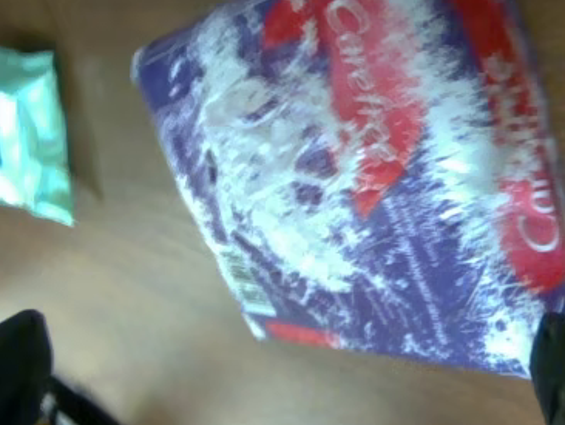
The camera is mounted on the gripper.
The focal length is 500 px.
If the barcode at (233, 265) tows the green wipes packet at (6, 105) behind it, which way is the pair heading in the image, right or left? Format: JSON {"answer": "right"}
In a left-right flipped copy of this picture, which side would the green wipes packet at (6, 105) be on relative to the barcode, right or left? Format: JSON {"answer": "right"}
Suppose you list the objects from nearest to farthest relative to the camera. Is the barcode listed later than the green wipes packet at (6, 105)? Format: JSON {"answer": "no"}
Leaving out the nearer of the green wipes packet at (6, 105) and the barcode to the camera, is the green wipes packet at (6, 105) the one left? Format: JSON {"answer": "yes"}
Would a line sliding down from the top of the photo reach the green wipes packet at (6, 105) before the barcode? Format: JSON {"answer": "yes"}
